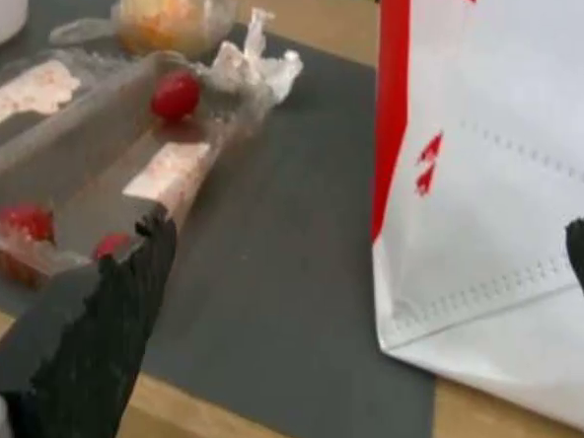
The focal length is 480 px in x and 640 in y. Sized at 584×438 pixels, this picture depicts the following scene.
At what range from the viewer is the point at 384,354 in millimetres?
244

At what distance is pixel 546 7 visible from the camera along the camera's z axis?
170 millimetres

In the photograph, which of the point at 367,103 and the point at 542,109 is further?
the point at 367,103

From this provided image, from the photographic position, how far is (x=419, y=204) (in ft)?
0.701

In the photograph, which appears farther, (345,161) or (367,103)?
(367,103)

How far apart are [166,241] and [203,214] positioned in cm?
17.2

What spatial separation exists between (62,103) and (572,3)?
31.7 centimetres

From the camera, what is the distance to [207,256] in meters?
0.278

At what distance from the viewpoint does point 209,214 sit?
0.304 meters

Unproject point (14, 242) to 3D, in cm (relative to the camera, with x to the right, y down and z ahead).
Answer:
(-12.2, 0.8, 22.3)

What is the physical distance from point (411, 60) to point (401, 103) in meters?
0.018

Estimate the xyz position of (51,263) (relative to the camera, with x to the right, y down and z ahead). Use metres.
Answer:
(-0.104, 0.015, 0.218)

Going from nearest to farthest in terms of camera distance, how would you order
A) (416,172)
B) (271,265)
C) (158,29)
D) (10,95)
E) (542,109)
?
(542,109), (416,172), (271,265), (10,95), (158,29)

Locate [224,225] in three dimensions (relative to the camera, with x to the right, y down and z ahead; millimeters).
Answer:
(-40, 3, 301)

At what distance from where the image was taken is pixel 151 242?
0.407 feet

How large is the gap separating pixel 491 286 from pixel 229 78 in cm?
26.5

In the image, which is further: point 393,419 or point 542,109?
point 393,419

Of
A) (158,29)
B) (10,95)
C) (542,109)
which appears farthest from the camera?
(158,29)

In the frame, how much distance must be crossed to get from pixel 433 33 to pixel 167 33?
1.007ft

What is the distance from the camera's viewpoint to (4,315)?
0.765 feet

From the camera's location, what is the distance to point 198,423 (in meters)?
0.207

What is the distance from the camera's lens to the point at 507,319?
20.6 cm

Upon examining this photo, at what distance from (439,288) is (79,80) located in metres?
0.293
